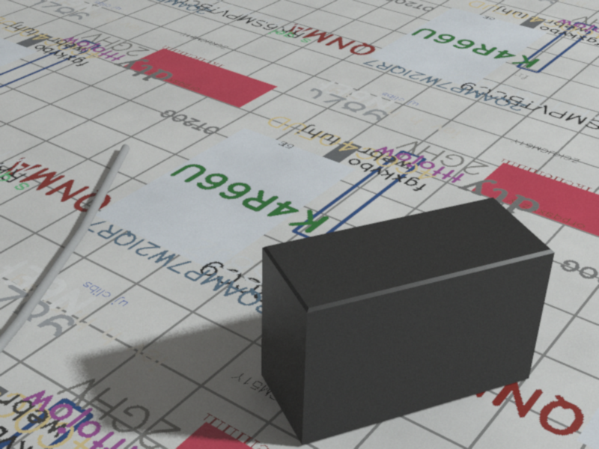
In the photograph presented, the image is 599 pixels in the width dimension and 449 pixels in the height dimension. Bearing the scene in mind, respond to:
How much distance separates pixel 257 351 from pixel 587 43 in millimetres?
402

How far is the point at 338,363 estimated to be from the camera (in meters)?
0.341

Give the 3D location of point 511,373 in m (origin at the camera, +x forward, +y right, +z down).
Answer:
(0.383, 0.083, 0.059)

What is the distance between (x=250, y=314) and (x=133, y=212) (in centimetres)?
10.1

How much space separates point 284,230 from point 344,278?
142mm

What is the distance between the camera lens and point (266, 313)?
364 mm

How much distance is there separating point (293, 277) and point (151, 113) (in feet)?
0.883

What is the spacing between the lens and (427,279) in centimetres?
33.8

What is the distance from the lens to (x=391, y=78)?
0.629m

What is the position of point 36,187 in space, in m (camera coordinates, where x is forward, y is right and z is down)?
(0.504, -0.136, -0.019)

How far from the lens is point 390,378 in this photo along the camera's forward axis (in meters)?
0.356

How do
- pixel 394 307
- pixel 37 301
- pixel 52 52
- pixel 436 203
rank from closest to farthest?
pixel 394 307 → pixel 37 301 → pixel 436 203 → pixel 52 52

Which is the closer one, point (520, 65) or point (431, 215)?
point (431, 215)

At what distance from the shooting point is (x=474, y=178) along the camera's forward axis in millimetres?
524

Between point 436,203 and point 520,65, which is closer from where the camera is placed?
point 436,203

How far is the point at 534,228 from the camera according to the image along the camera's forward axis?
484 mm

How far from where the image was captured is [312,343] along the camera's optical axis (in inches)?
13.02

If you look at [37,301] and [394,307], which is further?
[37,301]

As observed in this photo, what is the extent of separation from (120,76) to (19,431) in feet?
1.022

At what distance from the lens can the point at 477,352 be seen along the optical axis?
368mm

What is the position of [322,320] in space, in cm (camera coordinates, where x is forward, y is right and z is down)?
(32.7, 0.8, 3.2)

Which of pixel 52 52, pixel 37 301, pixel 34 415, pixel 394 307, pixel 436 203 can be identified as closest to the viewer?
pixel 394 307

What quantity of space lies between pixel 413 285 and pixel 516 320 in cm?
5.5
